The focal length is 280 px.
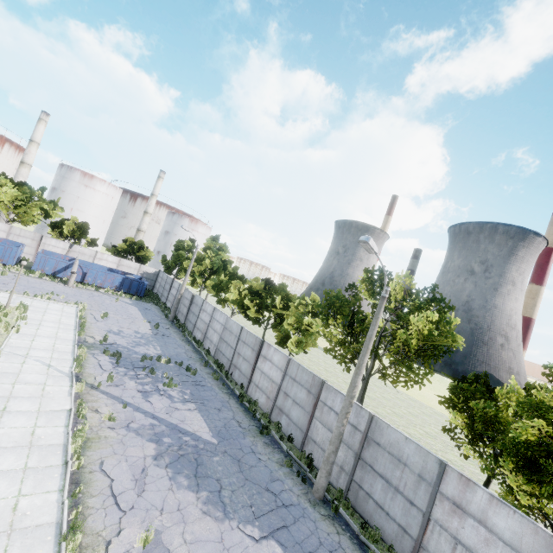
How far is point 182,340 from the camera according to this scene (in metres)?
25.3

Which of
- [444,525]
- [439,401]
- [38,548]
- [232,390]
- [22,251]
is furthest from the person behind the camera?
[22,251]

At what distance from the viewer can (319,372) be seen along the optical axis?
101 ft

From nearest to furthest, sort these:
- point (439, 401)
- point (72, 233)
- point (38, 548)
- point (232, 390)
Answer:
point (38, 548), point (439, 401), point (232, 390), point (72, 233)

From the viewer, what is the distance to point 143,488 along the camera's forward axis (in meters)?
8.83

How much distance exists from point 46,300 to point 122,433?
1800 centimetres

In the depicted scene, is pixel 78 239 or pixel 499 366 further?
pixel 499 366

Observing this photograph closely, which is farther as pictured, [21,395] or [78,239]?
[78,239]

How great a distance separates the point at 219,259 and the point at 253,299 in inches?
447

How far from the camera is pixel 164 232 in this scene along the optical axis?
7538cm

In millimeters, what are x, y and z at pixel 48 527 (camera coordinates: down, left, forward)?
(6213, 5635, 6844)

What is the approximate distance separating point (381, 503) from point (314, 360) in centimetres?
2554

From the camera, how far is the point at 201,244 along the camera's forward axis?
78.9 metres

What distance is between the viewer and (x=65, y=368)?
46.1 feet

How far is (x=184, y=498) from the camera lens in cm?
897

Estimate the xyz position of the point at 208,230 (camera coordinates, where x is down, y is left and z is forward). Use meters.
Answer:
(-13.33, 19.56, 79.75)

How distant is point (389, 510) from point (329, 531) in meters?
2.39

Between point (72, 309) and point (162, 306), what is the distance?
13683 mm

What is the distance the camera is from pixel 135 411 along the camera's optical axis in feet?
41.2

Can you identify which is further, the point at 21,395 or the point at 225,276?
the point at 225,276

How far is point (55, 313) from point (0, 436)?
1465cm

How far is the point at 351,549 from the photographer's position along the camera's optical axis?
929 cm

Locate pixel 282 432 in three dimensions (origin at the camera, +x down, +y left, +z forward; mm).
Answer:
(8571, -356, 15195)
